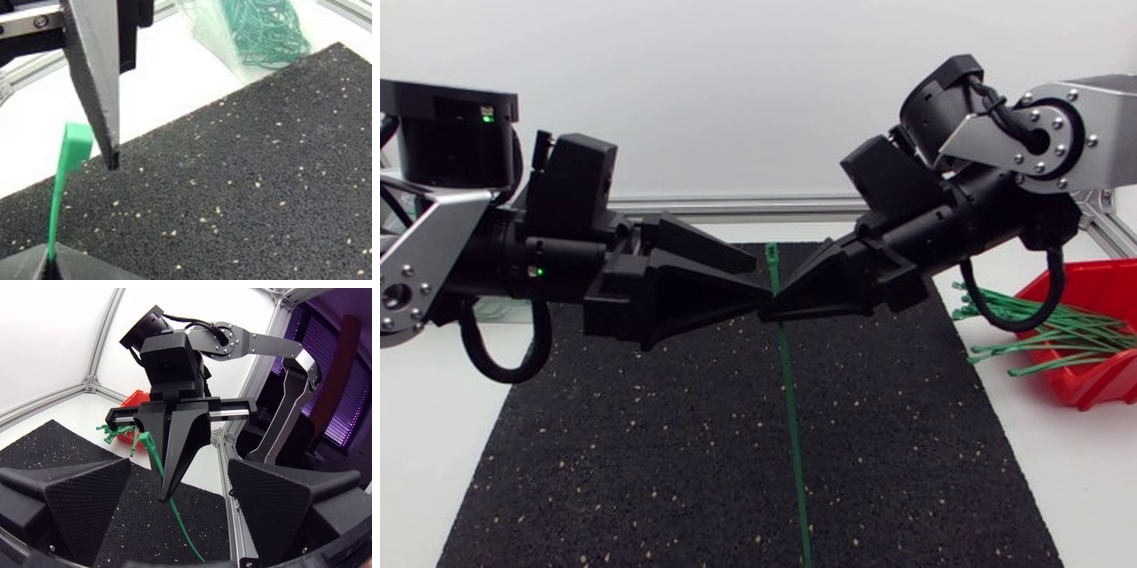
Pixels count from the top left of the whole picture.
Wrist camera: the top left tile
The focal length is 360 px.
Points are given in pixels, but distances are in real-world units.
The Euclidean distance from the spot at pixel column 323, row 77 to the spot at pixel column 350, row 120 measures 3.5 in.
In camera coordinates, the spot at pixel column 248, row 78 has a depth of 20.0 in.
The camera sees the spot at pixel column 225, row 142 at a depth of 17.0 in.
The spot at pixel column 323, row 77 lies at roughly 18.5 in from the camera.
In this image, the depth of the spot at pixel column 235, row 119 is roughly 18.0 in.
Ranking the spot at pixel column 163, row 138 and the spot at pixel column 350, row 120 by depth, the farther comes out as the spot at pixel column 163, row 138.
